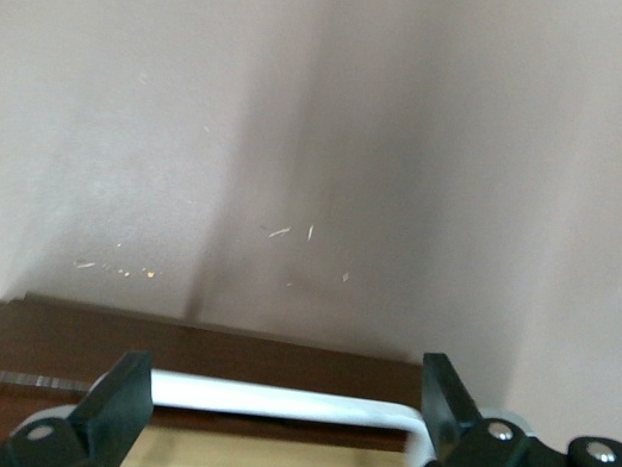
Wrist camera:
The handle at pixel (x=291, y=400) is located 0.058 m from the end effector's fingertips.
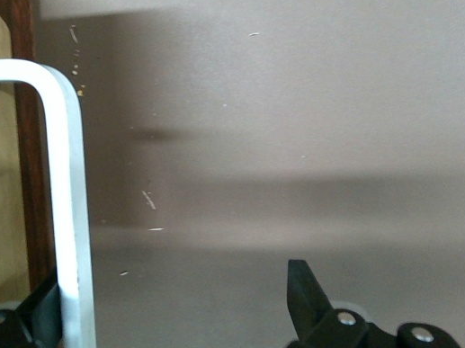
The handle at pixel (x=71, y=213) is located 0.069 m from the end effector's fingertips.
